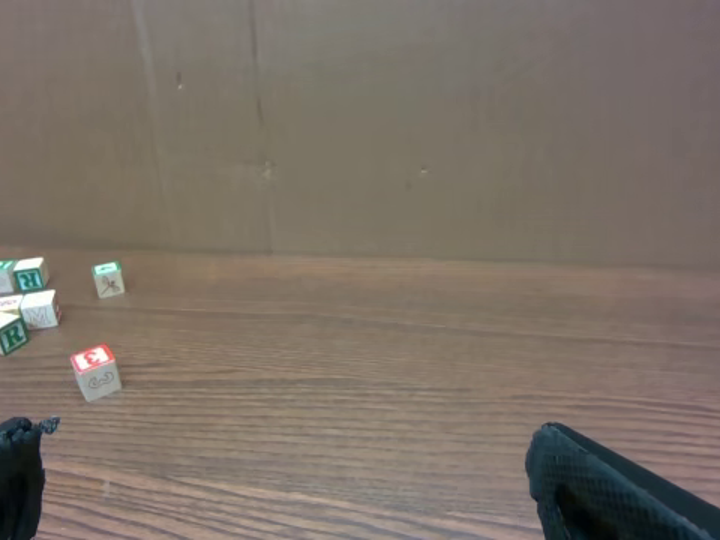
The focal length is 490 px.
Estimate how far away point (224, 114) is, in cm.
59.3
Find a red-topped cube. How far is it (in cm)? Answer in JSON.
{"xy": [93, 371], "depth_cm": 39.2}
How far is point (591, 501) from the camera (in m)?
0.077
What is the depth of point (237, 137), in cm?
60.2
